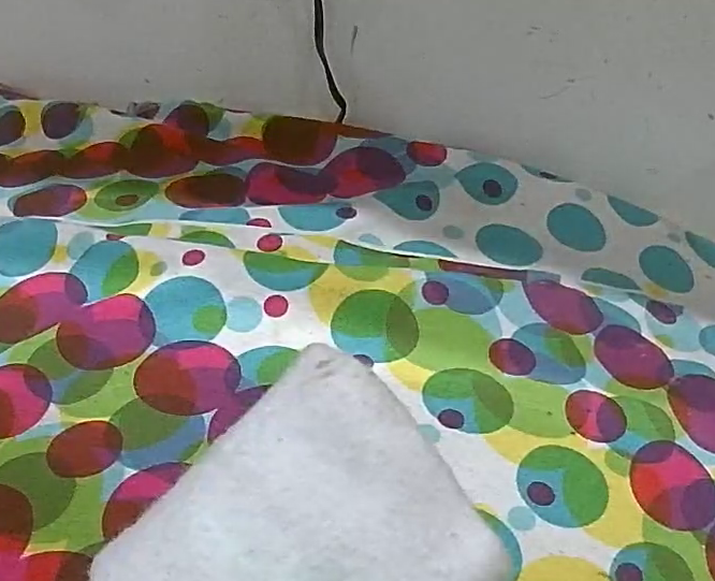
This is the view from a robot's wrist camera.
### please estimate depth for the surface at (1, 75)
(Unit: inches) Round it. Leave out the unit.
12

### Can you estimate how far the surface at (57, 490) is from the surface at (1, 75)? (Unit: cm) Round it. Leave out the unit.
25

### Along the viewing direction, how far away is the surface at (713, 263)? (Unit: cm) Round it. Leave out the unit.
25

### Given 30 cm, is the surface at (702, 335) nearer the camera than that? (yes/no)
Yes.

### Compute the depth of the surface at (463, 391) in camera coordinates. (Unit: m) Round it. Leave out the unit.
0.17

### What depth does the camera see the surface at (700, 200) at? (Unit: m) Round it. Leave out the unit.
0.26

